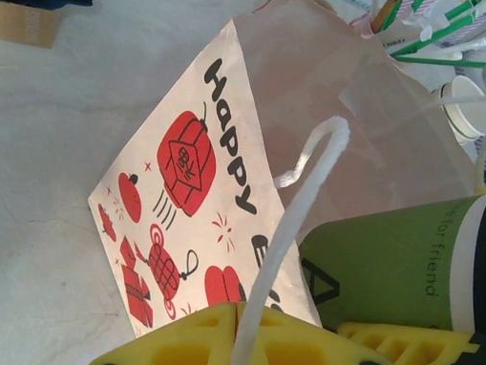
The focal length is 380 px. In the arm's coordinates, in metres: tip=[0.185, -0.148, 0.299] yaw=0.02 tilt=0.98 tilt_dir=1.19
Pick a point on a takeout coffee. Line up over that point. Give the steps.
Takeout coffee: at (391, 270)
Where the gripper would land: (69, 340)
Error right in the picture ≈ 0.066 m
Error up in the picture ≈ 0.018 m
Picture right, in the arm's axes = (cos(yaw), sin(yaw)) = (cos(0.02), sin(0.02)) = (1.000, 0.020)
Picture up, in the arm's axes = (-sin(yaw), cos(yaw)) = (-0.020, 1.000)
Move = error right × picture right + error up × picture up = 0.066 × (1.000, 0.020) + 0.018 × (-0.020, 1.000) = (0.066, 0.019) m
Target = tip + move = (0.185, -0.148) + (0.066, 0.019) = (0.251, -0.129) m
Distance to move = √(0.066² + 0.019²) = 0.069 m
Lined up before moving (within 0.02 m)? 0.069 ≥ 0.02, so no
